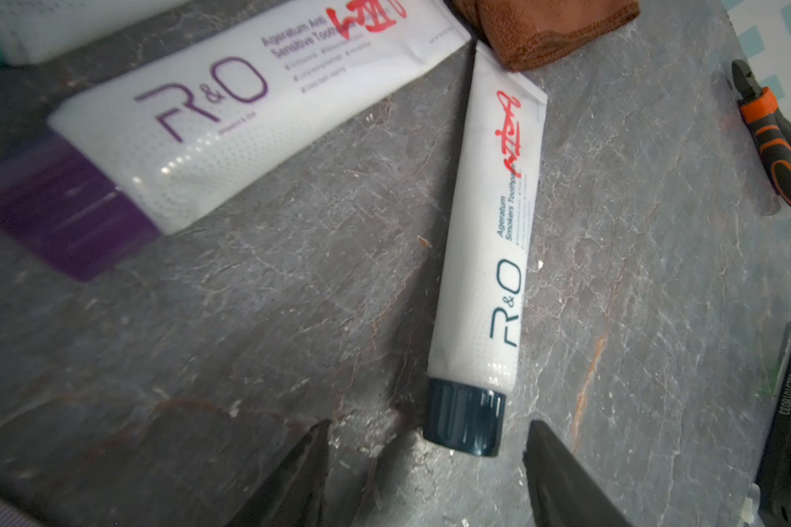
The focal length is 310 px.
[request] Rotating the picture 90 degrees counterclockwise, which would sit farther left, the white toothpaste tube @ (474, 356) or the red scribble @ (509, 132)?
[reply] The red scribble
[request] Of two statements, 'the brown cloth @ (533, 31) is left of the centre' and 'the brown cloth @ (533, 31) is right of the centre', which is false, the first or the second?
[reply] The first
